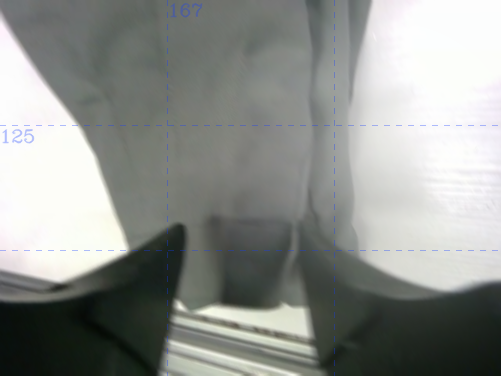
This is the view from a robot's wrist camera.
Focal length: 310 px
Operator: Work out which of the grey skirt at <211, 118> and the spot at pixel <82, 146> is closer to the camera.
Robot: the grey skirt at <211, 118>
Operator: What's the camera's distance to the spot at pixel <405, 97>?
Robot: 17.1 cm
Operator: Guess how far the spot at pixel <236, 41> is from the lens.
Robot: 15.3 cm
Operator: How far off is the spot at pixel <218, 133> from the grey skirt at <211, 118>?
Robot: 0.9 cm
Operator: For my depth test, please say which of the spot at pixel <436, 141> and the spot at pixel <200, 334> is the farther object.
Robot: the spot at pixel <200, 334>
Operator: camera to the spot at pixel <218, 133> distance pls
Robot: 17.5 cm
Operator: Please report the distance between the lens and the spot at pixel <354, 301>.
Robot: 6.5 cm
